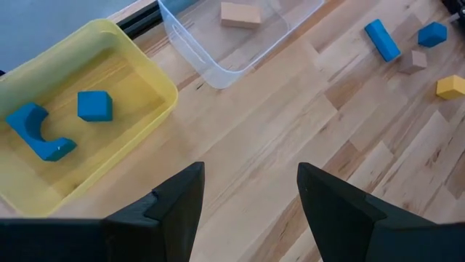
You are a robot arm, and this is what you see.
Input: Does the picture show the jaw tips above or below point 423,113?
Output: below
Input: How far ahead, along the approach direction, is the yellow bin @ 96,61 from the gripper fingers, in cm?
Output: approximately 21 centimetres
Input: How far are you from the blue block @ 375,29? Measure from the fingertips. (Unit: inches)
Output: approximately 17 inches
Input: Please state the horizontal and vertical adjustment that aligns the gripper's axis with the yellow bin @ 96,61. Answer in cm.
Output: left 19 centimetres / up 4 centimetres
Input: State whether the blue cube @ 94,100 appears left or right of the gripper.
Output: left
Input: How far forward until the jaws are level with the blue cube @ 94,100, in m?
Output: approximately 0.17 metres
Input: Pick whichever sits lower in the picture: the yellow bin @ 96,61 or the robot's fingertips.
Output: the robot's fingertips
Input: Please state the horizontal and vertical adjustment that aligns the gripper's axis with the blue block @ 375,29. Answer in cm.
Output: right 24 centimetres / up 9 centimetres
